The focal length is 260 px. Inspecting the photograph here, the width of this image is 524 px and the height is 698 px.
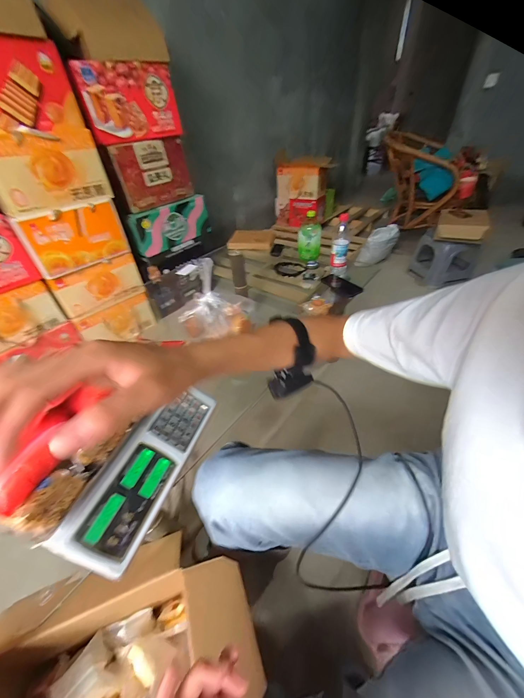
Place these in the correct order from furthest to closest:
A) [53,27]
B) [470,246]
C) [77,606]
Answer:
[470,246] > [53,27] > [77,606]

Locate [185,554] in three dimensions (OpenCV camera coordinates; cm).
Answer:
(-23.1, 61.7, 78.8)

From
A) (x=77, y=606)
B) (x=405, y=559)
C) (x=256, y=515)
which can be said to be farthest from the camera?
(x=77, y=606)

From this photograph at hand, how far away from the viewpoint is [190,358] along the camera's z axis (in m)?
0.237

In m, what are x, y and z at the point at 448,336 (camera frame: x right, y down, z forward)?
(0.188, -0.013, 0.264)

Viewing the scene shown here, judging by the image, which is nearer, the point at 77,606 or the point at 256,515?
the point at 256,515

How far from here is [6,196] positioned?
38.85 inches

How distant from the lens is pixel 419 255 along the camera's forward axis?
6.731 ft

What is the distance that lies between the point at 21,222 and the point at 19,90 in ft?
1.476

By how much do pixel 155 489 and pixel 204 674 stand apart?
0.283m

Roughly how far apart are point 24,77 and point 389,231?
2139 millimetres

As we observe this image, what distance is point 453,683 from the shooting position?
0.301m

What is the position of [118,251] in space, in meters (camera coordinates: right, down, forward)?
(-0.736, -0.503, 1.352)

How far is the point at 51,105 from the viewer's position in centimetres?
102.2

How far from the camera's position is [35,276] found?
1146mm

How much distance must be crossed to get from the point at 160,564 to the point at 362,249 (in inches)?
86.69

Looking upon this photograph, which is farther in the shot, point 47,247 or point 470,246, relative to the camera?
point 470,246

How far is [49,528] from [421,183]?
9.323 ft

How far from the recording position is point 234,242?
1372 millimetres

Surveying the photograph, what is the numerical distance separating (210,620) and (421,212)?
2.745 metres

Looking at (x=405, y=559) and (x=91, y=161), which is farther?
(x=91, y=161)

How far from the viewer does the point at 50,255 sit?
1.151 metres

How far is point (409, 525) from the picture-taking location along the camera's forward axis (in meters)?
0.402
